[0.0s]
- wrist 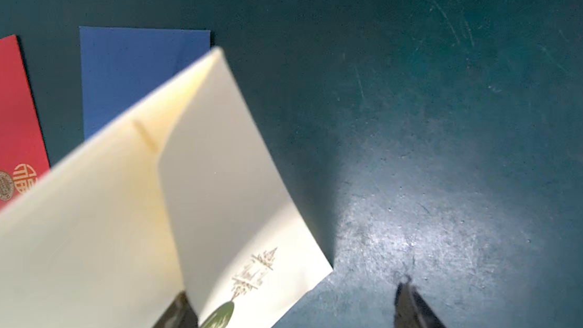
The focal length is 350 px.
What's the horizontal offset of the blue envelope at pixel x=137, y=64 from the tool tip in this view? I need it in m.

left 0.114

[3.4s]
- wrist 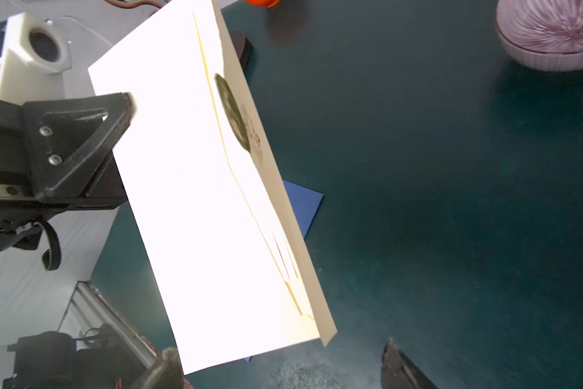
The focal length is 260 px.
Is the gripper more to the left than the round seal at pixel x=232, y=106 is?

No

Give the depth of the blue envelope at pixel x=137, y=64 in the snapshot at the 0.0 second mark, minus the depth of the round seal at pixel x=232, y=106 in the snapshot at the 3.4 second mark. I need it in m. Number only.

0.107

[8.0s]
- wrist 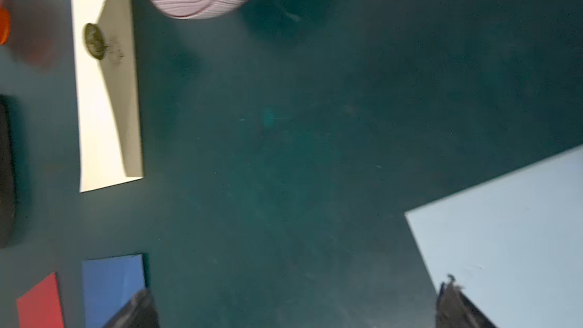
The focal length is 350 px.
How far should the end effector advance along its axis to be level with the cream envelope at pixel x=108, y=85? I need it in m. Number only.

0.227

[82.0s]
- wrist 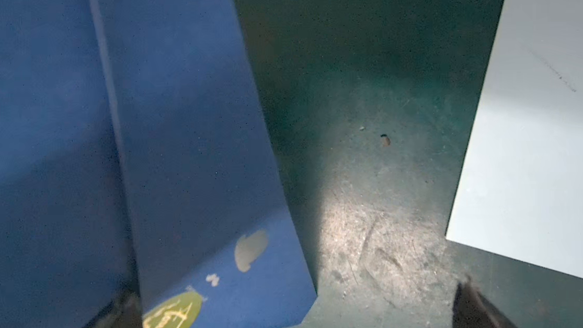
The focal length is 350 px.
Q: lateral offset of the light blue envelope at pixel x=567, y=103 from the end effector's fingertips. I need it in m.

right 0.134

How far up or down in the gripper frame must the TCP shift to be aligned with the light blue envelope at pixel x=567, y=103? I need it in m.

up 0.014

